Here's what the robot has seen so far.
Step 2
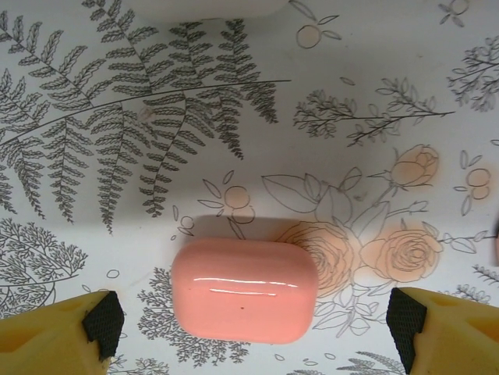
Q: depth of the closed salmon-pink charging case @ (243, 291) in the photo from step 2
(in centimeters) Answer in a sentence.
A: Seen from the camera, the closed salmon-pink charging case @ (243, 291) in the photo from step 2 lies at a depth of 11.6 cm.
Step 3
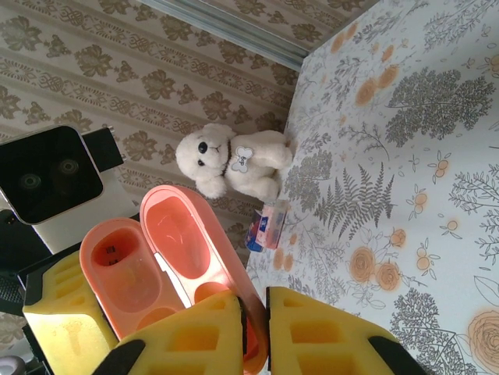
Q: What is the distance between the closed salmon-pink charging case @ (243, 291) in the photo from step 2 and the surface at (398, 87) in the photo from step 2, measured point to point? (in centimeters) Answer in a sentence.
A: distance from the closed salmon-pink charging case @ (243, 291) in the photo from step 2 to the surface at (398, 87) in the photo from step 2 is roughly 9.6 cm
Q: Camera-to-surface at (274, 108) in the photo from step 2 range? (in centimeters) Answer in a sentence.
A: The z-distance from the camera to the surface at (274, 108) in the photo from step 2 is 11.7 cm.
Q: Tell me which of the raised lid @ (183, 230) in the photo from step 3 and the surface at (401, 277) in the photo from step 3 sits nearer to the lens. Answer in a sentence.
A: Of the raised lid @ (183, 230) in the photo from step 3 and the surface at (401, 277) in the photo from step 3, the one in front from the camera's view is the raised lid @ (183, 230) in the photo from step 3.
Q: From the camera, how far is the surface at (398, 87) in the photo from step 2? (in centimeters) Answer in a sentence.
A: Measured from the camera, the surface at (398, 87) in the photo from step 2 is 11.3 cm away.
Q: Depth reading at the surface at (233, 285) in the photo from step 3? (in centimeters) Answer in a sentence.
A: By my estimate, the surface at (233, 285) in the photo from step 3 is 8.1 cm from the camera.
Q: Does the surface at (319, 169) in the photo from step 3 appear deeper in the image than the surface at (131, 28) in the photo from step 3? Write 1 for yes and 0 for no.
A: 0
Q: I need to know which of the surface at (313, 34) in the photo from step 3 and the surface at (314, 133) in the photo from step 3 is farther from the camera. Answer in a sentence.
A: Between the surface at (313, 34) in the photo from step 3 and the surface at (314, 133) in the photo from step 3, the greater distance from the camera belongs to the surface at (313, 34) in the photo from step 3.
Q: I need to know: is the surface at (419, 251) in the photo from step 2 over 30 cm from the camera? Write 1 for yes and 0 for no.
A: 0
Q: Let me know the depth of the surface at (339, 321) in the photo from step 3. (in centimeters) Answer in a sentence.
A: Along the camera's viewing axis, the surface at (339, 321) in the photo from step 3 is 6.9 cm out.
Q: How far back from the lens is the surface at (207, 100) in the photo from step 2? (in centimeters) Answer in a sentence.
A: The camera's distance to the surface at (207, 100) in the photo from step 2 comes out to 11.7 cm.
